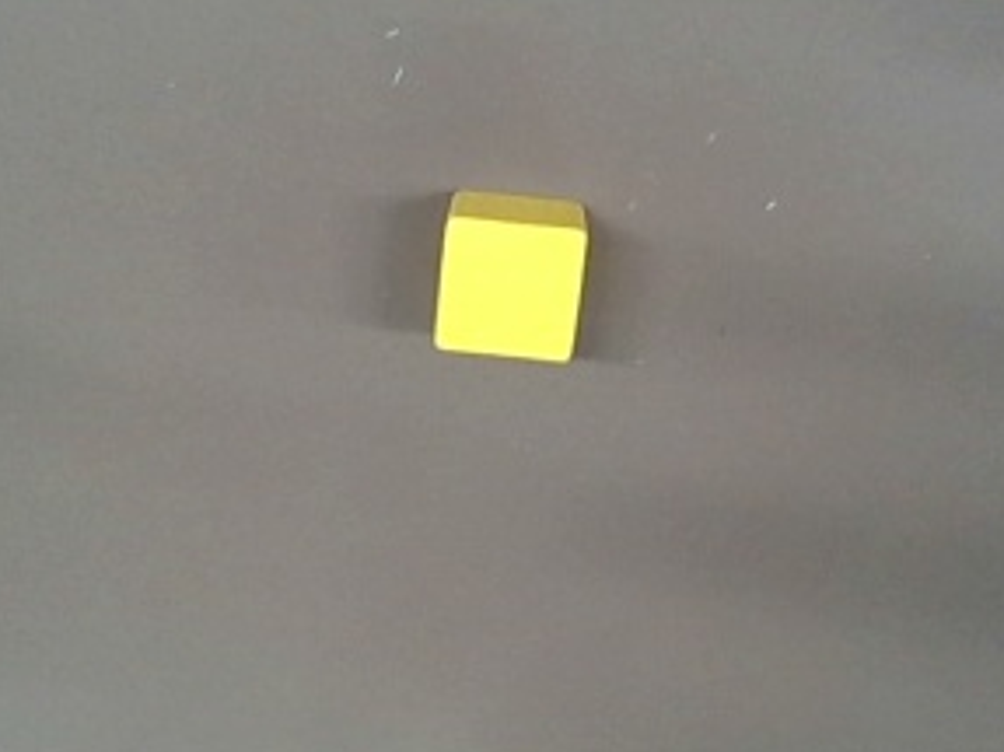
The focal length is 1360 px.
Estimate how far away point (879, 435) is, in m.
0.54
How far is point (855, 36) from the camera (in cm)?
49.2
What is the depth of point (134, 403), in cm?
55.1
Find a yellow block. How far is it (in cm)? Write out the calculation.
Position in the image: (508, 295)
Edge pixels: (441, 269), (580, 283)
Size in pixels = √((580 − 441)² + (283 − 269)²) = 140 px
Real size ≈ 4.9 cm
Depth = focal length × real size / size in pixels = 1360 × 4.9 / 140 = 47.6 cm
